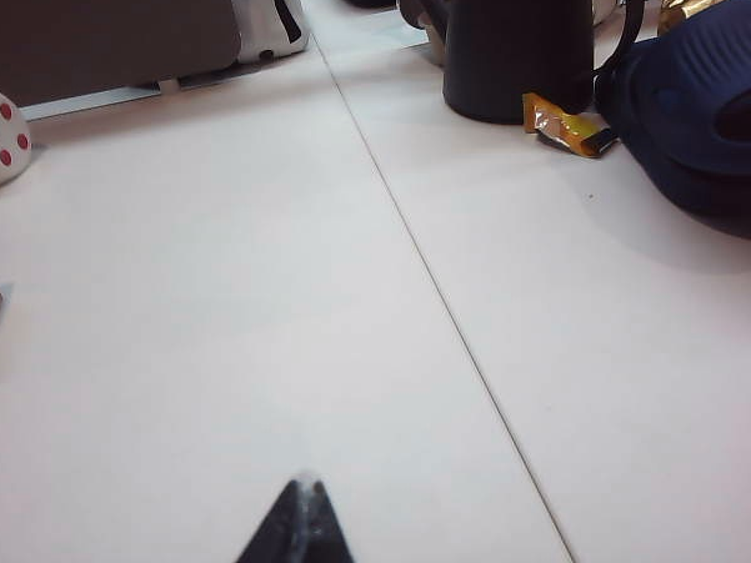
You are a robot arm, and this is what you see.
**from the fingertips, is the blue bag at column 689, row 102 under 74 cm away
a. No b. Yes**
b

